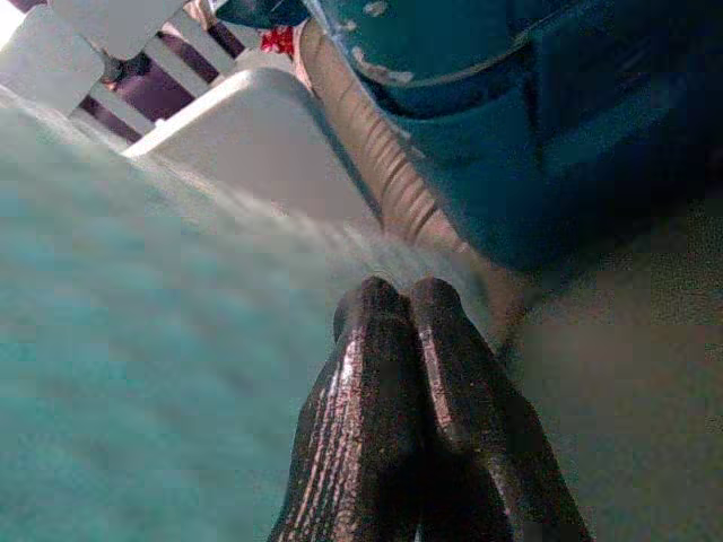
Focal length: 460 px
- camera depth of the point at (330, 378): 6.7 cm
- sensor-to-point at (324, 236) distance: 18.5 cm
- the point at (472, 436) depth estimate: 5.9 cm
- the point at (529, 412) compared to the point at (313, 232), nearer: the point at (529, 412)
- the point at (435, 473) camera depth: 6.1 cm
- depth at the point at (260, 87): 29.0 cm
